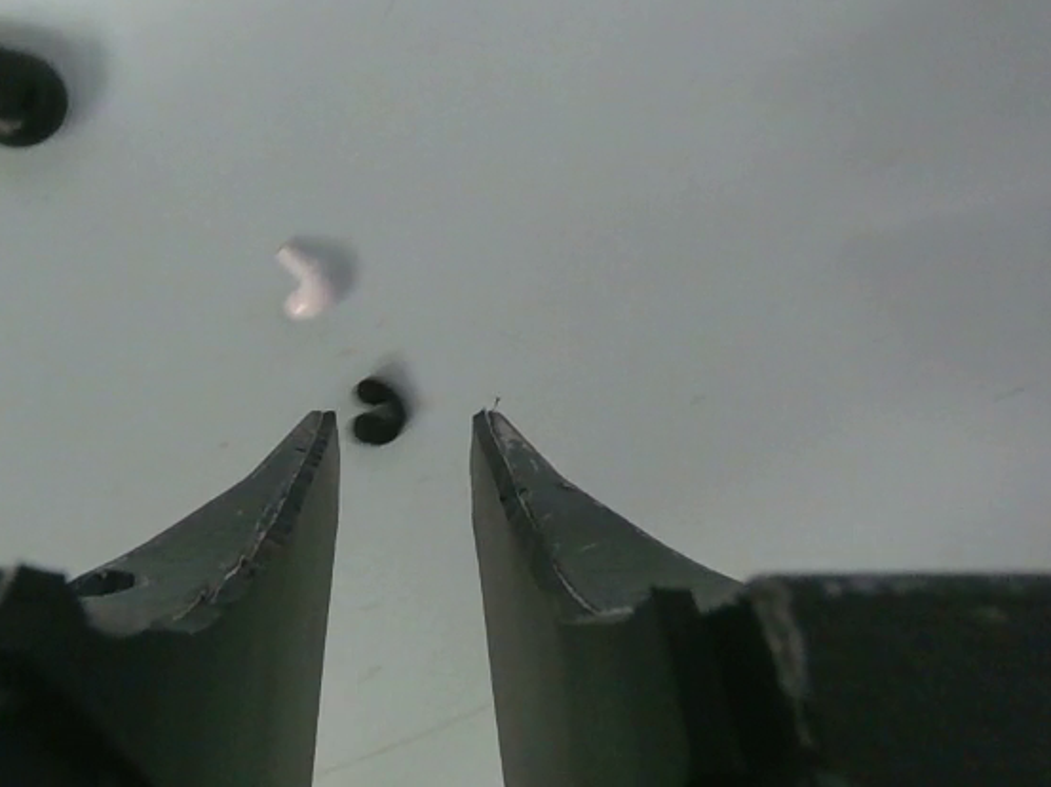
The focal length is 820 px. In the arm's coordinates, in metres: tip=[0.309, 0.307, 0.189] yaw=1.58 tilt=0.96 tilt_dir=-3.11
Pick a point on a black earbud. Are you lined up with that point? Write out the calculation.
Black earbud: pixel (375, 426)
Going straight down, the gripper lands at: (426, 411)
Gap right in the picture ≈ -0.020 m
Gap up in the picture ≈ -0.006 m
Picture right, in the arm's axes = (cos(yaw), sin(yaw)) = (cos(1.58), sin(1.58)) = (-0.009, 1.000)
Picture up, in the arm's axes = (-sin(yaw), cos(yaw)) = (-1.000, -0.009)
Move = gap right × picture right + gap up × picture up = -0.020 × (-0.009, 1.000) + (-0.006) × (-1.000, -0.009) = (0.006, -0.020) m
Goal = tip + move = (0.309, 0.307) + (0.006, -0.020) = (0.315, 0.287) m
Distance to move = √(0.006² + (-0.020)²) = 0.021 m
Lined up (within 0.02 m)? 0.021 ≥ 0.02, so no
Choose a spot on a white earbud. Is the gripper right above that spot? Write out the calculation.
White earbud: pixel (314, 293)
Going straight down, the gripper lands at: (426, 411)
Gap right in the picture ≈ -0.044 m
Gap up in the picture ≈ 0.046 m
Picture right, in the arm's axes = (cos(yaw), sin(yaw)) = (cos(1.58), sin(1.58)) = (-0.009, 1.000)
Picture up, in the arm's axes = (-sin(yaw), cos(yaw)) = (-1.000, -0.009)
Move = gap right × picture right + gap up × picture up = -0.044 × (-0.009, 1.000) + 0.046 × (-1.000, -0.009) = (-0.046, -0.044) m
Goal = tip + move = (0.309, 0.307) + (-0.046, -0.044) = (0.263, 0.263) m
Distance to move = √((-0.046)² + (-0.044)²) = 0.064 m
Lined up (within 0.02 m)? 0.064 ≥ 0.02, so no
